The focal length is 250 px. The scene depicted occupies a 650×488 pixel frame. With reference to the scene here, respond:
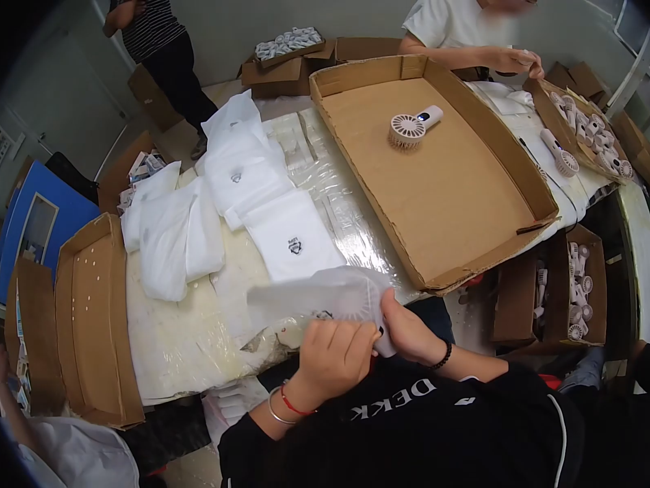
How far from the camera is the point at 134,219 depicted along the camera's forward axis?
40.7 centimetres

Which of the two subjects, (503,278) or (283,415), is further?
(503,278)

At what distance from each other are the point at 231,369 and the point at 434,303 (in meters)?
0.428

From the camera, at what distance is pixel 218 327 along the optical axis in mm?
361

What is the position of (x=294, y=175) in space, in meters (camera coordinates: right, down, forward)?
(-0.055, -0.121, 0.427)

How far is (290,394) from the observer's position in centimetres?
26.7

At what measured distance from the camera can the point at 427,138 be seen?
1.373 feet

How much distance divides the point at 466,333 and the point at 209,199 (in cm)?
111.5

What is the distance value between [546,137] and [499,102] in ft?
0.504

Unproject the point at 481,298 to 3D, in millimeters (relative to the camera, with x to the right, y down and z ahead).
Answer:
(733, 254, 986)

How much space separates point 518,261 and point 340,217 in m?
0.785

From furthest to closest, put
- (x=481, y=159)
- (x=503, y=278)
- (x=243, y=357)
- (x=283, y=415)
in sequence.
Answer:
1. (x=503, y=278)
2. (x=481, y=159)
3. (x=243, y=357)
4. (x=283, y=415)

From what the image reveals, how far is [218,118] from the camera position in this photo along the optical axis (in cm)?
45.5

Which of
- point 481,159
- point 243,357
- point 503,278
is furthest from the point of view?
point 503,278

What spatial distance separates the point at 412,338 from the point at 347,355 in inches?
3.30

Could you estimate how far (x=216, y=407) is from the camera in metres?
0.792

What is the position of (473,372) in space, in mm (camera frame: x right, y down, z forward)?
(199, 173, 260)

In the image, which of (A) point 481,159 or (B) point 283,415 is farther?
(A) point 481,159

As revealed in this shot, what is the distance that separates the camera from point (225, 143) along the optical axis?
43.4 centimetres

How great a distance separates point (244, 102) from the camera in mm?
446

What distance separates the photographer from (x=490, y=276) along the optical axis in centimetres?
101.7

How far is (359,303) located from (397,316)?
0.045 m

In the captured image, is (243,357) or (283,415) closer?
(283,415)
